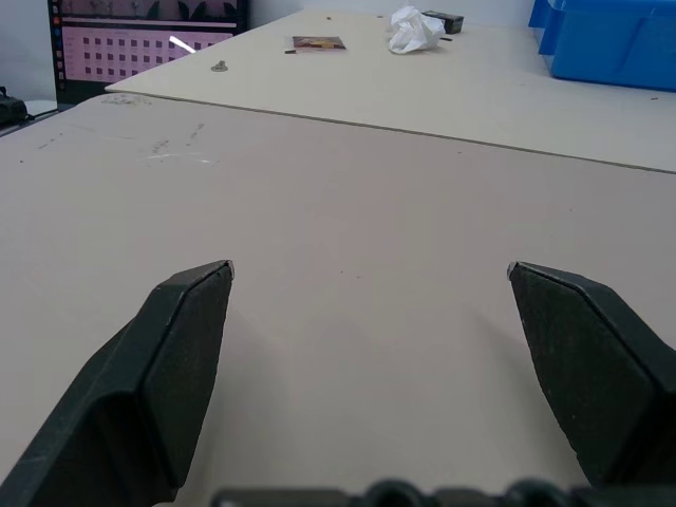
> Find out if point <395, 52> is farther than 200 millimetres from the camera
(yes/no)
Yes
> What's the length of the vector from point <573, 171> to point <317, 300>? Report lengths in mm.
Around 151 millimetres
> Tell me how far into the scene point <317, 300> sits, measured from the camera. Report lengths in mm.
Around 124 millimetres
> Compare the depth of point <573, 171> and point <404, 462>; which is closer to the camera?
Point <404, 462>
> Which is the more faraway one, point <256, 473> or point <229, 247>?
Point <229, 247>
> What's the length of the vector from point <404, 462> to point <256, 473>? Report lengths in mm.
Around 30 millimetres
